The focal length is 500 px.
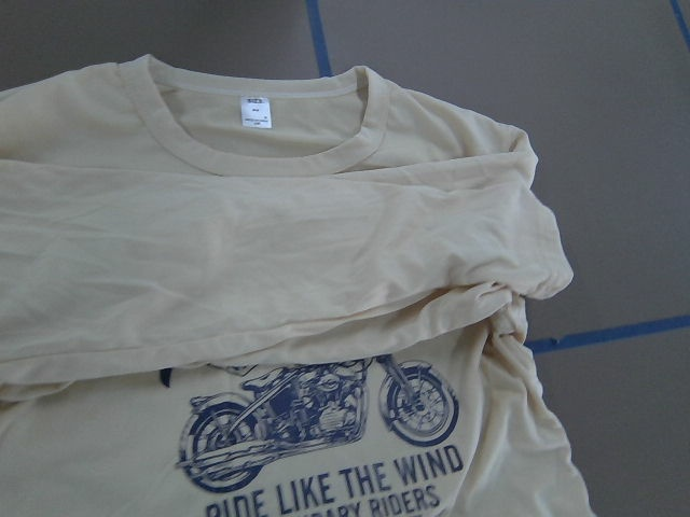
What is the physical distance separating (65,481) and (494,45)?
45.3 cm

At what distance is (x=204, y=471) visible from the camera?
11.15 inches

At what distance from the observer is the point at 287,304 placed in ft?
1.071

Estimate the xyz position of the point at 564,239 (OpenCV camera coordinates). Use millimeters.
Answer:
(175, -17, 400)

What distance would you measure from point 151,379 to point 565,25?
1.549ft

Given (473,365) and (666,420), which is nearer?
(473,365)

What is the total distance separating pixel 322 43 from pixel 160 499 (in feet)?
1.106

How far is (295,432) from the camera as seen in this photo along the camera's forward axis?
30.2cm

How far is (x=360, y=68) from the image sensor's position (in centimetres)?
39.6

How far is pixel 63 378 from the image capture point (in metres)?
0.280

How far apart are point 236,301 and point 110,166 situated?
120mm

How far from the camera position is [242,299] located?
0.320m

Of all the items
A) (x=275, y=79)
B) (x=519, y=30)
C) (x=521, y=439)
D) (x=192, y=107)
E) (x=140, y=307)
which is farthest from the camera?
(x=519, y=30)

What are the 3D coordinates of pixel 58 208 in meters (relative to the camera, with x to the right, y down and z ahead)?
(-0.176, -0.033, 0.308)

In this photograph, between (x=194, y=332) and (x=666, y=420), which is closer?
(x=194, y=332)

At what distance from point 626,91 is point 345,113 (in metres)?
0.282

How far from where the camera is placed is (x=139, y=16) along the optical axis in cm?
36.2

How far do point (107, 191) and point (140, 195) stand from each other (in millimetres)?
20

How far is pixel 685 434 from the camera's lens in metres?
0.373

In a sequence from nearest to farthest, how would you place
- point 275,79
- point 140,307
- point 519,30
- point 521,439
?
point 140,307
point 521,439
point 275,79
point 519,30

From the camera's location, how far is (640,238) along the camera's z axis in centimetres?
42.0

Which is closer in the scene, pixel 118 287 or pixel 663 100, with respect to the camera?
pixel 118 287

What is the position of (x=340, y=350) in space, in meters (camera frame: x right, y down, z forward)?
(-0.003, 0.058, 0.326)
